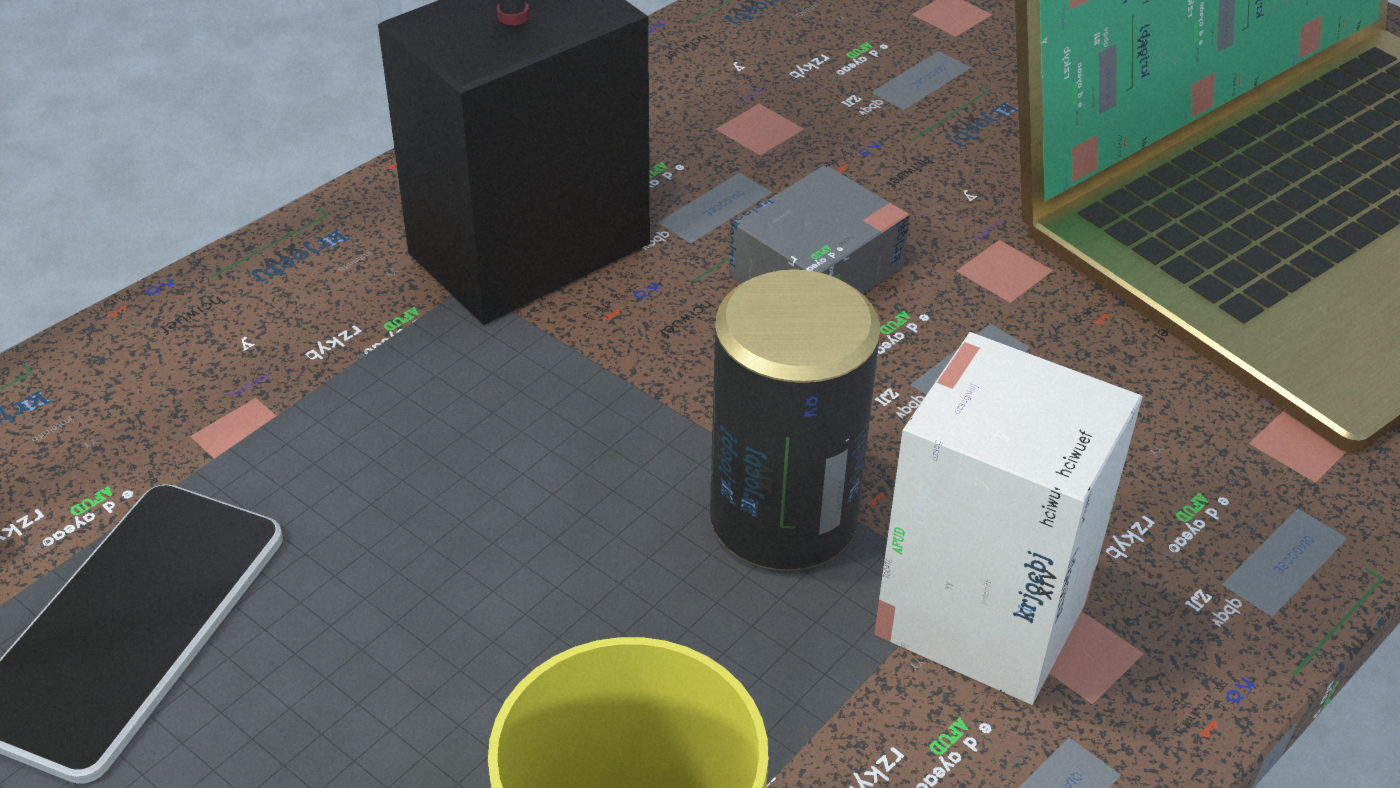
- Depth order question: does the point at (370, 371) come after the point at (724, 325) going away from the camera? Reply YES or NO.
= YES
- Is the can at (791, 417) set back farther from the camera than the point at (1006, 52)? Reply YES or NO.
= NO
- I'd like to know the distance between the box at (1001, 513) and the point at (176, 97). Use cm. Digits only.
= 164.1
